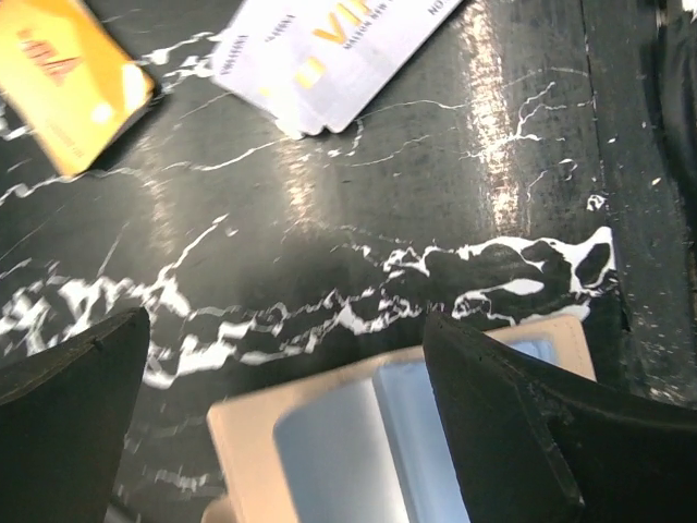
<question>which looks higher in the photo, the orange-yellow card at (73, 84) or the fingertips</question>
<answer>the orange-yellow card at (73, 84)</answer>
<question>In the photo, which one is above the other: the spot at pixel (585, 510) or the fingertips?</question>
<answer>the fingertips</answer>
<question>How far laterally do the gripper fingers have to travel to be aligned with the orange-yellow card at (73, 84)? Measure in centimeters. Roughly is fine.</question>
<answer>left 10</answer>
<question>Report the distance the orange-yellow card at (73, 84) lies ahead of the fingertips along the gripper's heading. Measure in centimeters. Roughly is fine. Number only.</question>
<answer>12</answer>
